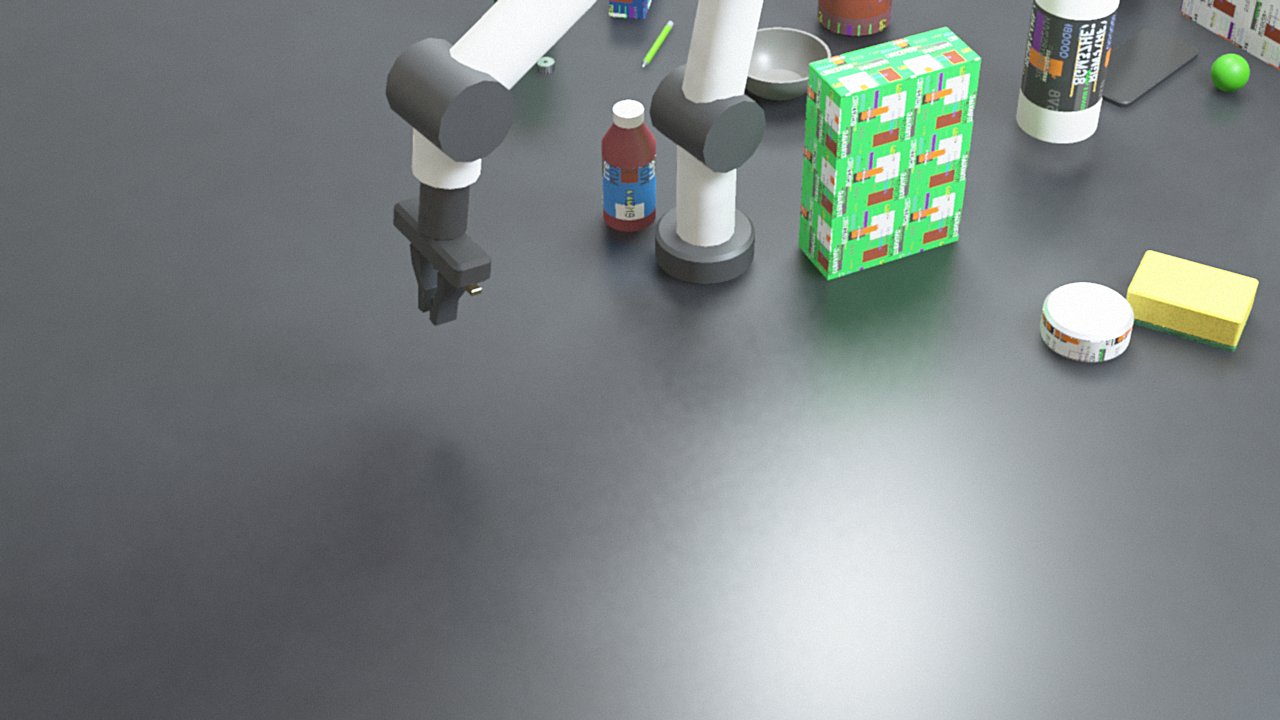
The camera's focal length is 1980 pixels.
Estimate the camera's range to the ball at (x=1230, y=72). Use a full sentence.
In this image, the depth of the ball at (x=1230, y=72) is roughly 7.2 ft.
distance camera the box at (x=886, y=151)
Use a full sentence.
In this image, the depth of the box at (x=886, y=151) is roughly 6.2 ft.
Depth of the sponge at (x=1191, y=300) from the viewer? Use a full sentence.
The distance from the camera to the sponge at (x=1191, y=300) comes out to 6.2 ft.
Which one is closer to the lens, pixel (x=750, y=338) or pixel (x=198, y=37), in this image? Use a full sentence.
Checking pixel (x=750, y=338) against pixel (x=198, y=37), the one with less depth is pixel (x=750, y=338).
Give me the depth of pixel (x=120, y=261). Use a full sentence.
Pixel (x=120, y=261) has a depth from the camera of 6.6 ft.
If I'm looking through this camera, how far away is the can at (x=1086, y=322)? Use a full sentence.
The distance from the camera to the can at (x=1086, y=322) is 6.1 ft.
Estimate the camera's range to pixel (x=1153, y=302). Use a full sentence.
From the viewpoint of this photo, pixel (x=1153, y=302) is 6.2 ft away.
